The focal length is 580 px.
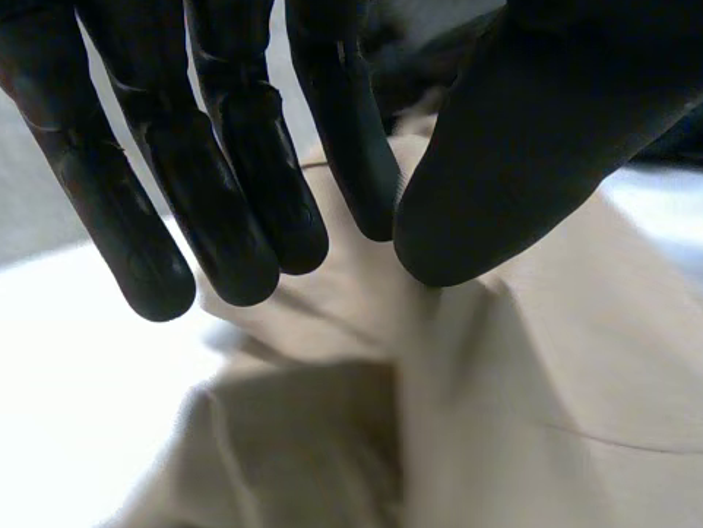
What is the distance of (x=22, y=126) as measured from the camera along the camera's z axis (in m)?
0.621

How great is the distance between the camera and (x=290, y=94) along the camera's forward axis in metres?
0.767

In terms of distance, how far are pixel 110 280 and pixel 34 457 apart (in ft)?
0.852

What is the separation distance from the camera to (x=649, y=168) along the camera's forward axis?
0.572 m

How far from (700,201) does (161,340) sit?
0.434m

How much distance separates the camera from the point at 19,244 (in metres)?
0.648

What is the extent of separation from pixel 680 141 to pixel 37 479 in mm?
570

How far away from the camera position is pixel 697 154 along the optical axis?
0.540 metres

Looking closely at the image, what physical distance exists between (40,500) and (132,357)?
127 mm

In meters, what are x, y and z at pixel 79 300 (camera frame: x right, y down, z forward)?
(-0.240, 0.032, 0.490)

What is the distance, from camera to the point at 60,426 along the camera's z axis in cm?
31.3

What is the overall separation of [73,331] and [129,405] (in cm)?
14.0

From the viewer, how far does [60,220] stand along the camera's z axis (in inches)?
26.15

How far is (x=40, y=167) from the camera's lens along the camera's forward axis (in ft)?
2.098

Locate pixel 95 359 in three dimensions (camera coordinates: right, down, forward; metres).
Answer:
(-0.177, 0.066, 0.383)

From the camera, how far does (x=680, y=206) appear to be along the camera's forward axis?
1.555 ft

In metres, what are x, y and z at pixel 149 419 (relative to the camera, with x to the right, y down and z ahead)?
(-0.113, 0.087, 0.309)

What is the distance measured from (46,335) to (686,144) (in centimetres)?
57.4
